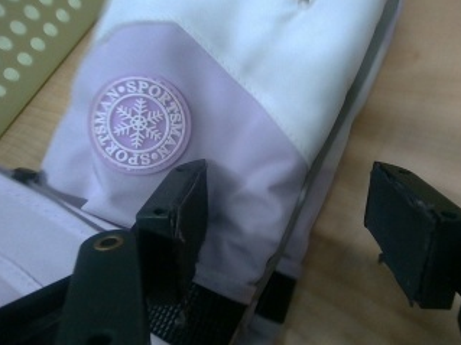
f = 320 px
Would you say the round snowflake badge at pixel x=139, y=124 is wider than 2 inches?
no
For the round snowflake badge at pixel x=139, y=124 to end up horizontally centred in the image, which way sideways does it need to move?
right
